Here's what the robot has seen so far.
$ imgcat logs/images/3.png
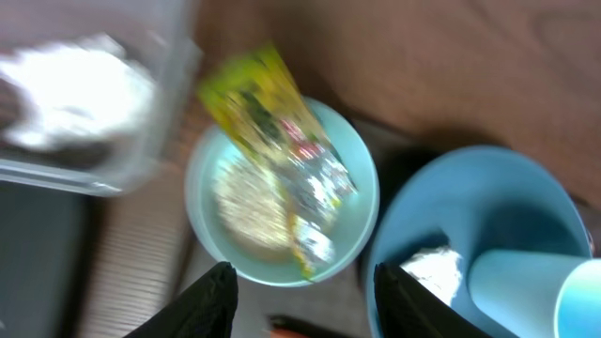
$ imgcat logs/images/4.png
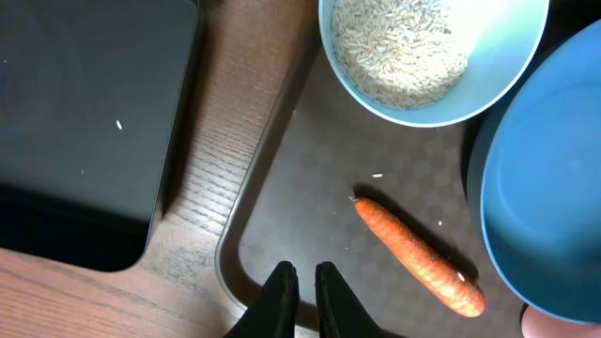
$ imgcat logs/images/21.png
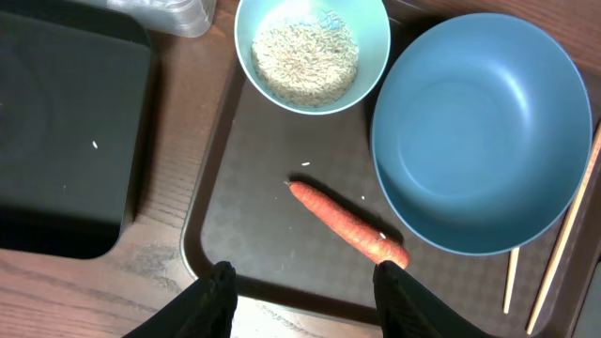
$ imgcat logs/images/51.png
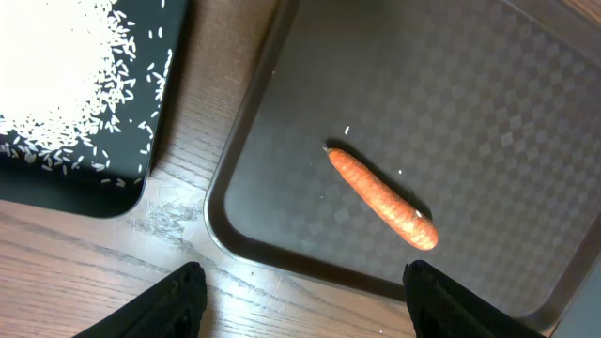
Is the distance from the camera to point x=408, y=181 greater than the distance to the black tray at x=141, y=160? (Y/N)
Y
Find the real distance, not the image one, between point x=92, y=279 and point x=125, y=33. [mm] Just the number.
196
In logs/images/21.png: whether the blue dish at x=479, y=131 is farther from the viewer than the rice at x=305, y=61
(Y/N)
Y
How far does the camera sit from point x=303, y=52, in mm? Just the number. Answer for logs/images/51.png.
236
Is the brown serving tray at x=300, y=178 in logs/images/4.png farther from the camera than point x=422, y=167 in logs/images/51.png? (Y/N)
N
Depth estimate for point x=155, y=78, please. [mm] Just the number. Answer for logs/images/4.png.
201
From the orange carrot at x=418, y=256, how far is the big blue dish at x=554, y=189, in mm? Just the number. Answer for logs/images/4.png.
120
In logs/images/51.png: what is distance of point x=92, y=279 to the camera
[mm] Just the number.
250
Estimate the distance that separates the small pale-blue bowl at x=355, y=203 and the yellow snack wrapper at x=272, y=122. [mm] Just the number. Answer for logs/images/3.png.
84
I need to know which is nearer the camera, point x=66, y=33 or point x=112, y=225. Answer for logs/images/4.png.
point x=66, y=33
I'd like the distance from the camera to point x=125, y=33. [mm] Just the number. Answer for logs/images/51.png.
213
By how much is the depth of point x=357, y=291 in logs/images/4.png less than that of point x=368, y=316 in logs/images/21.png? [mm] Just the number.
56
